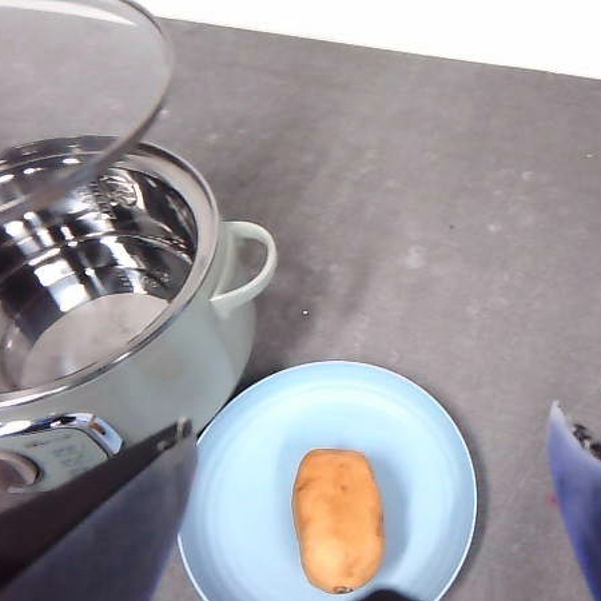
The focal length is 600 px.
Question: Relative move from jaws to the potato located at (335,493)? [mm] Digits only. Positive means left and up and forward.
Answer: [24, -161, 190]

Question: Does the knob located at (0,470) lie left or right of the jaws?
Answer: left

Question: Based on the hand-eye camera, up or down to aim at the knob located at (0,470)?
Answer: down

